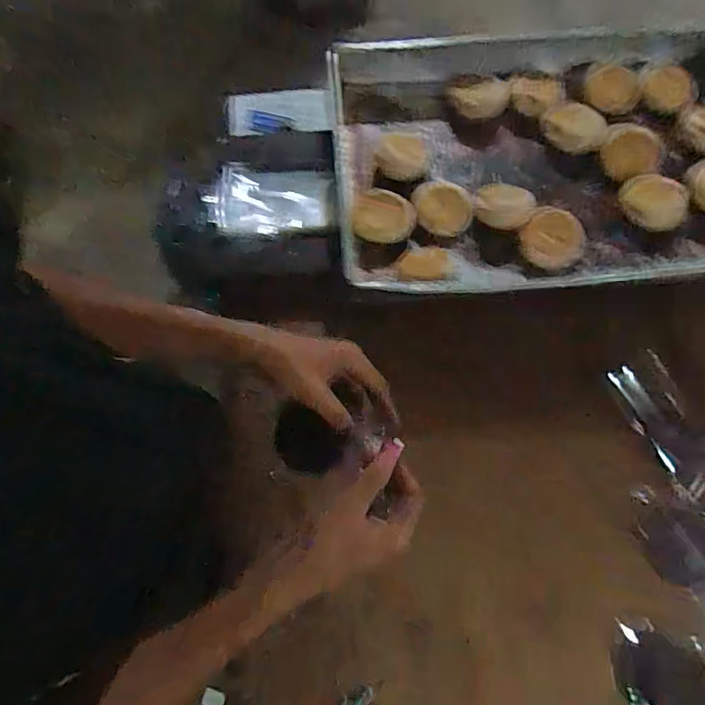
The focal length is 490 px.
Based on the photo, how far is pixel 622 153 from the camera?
71.7 centimetres

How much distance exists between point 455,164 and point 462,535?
538 mm

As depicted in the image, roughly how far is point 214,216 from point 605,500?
2.147 feet

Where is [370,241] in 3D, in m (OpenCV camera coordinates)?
(0.025, -0.156, 0.686)

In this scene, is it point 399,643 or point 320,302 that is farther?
point 320,302

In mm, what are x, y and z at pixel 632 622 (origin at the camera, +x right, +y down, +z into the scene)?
(335, 324, 595)

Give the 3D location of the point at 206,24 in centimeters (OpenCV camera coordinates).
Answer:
(-23.7, -53.3, 79.0)

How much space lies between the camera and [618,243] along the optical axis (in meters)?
0.702

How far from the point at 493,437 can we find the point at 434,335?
6.22 inches

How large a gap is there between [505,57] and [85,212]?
668 mm

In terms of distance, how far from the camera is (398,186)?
0.694 m

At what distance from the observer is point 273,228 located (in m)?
0.705

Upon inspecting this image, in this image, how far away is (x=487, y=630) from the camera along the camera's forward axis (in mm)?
591

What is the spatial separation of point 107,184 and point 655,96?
0.831m

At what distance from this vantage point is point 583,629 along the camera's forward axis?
1.950 ft

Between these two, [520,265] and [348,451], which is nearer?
[348,451]

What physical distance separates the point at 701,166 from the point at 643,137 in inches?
3.54

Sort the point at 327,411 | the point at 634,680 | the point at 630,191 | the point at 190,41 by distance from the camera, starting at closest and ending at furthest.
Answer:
the point at 327,411 < the point at 634,680 < the point at 630,191 < the point at 190,41

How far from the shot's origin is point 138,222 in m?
0.684

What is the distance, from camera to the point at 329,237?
2.288 ft

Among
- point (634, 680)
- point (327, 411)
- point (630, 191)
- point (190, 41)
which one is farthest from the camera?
point (190, 41)

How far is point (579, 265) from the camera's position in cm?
66.9

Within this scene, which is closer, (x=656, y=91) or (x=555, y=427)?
(x=555, y=427)
